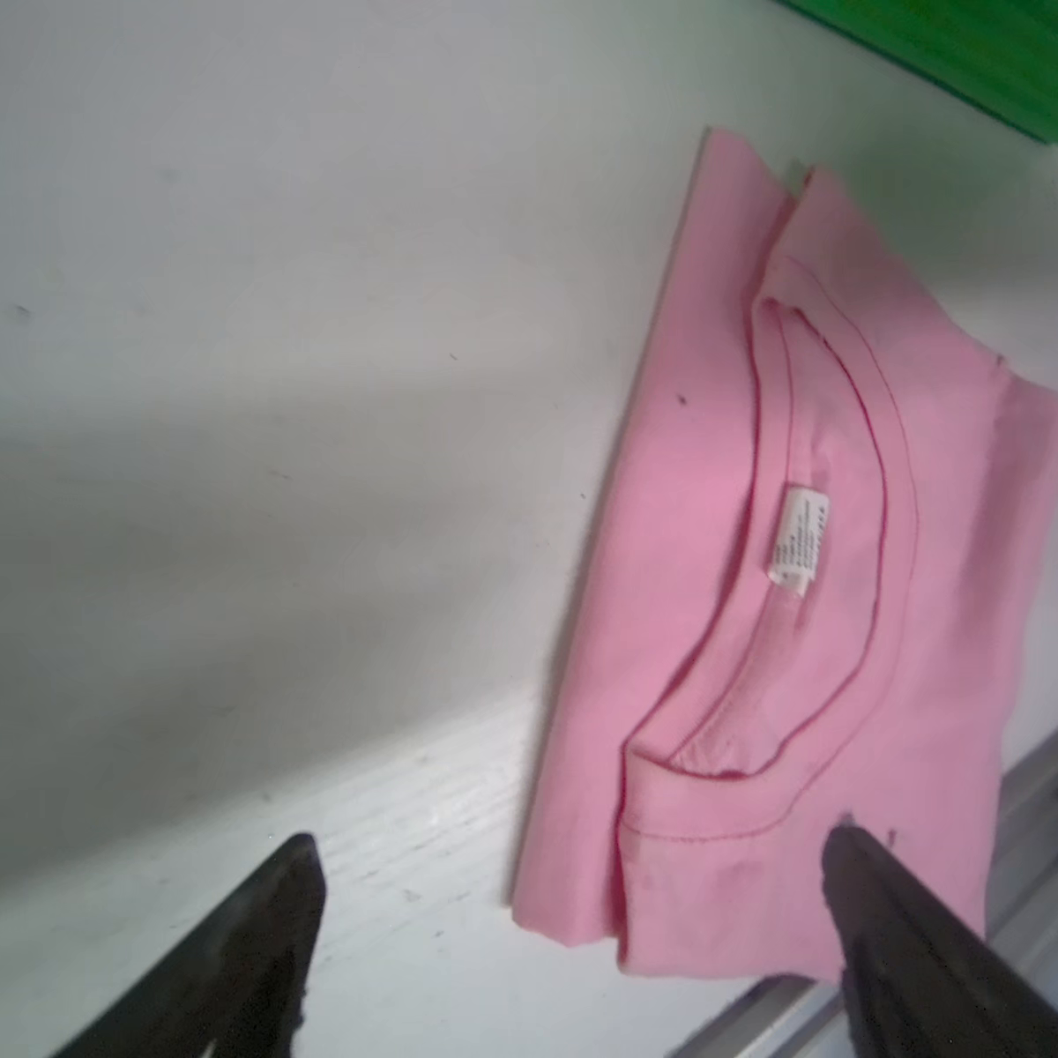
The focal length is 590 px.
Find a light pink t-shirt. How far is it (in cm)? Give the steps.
Pixel: (765, 707)
Opposite edges: (733, 975), (895, 259)
Span in pixels = √((895 - 733)² + (975 - 259)²) = 734 px
Real span ≈ 27.2 cm
Depth = focal length · real span / span in pixels = 590 · 27.2 / 734 = 21.9 cm
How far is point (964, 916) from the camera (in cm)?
27.0
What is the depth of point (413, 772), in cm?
16.2
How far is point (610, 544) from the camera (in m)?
0.187
